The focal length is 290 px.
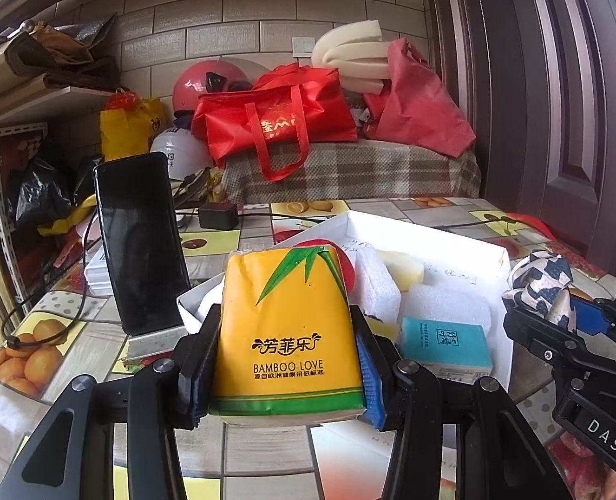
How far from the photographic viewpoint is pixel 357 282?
251 mm

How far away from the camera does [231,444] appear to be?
0.14 m

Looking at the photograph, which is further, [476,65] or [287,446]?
[476,65]

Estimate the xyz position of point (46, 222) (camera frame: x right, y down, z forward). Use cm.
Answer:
(-84.2, -8.5, 63.4)

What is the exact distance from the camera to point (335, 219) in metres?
0.40

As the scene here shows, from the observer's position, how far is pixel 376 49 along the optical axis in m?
0.63

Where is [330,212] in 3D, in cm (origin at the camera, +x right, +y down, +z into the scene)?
(4.4, -7.1, 54.2)

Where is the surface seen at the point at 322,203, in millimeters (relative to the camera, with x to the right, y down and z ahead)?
(30, -96, 584)

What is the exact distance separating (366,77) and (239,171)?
0.46m

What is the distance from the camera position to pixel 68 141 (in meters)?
0.76

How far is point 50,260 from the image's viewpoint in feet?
2.26

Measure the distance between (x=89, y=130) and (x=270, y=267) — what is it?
3.710 ft

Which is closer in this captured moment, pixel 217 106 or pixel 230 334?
pixel 230 334

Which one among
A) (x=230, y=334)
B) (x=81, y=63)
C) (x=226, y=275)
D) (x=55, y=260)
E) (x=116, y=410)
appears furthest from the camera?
(x=55, y=260)

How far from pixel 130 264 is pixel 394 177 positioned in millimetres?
658

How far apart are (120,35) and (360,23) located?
2.900 feet

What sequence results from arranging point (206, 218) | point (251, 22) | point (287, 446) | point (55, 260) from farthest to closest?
point (251, 22) > point (55, 260) > point (206, 218) > point (287, 446)

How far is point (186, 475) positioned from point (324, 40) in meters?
0.88

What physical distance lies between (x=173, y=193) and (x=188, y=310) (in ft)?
1.90

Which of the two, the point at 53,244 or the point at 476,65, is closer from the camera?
the point at 476,65

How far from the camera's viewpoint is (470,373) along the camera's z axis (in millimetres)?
162

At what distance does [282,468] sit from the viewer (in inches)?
5.09

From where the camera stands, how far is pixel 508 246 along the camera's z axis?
0.41 meters
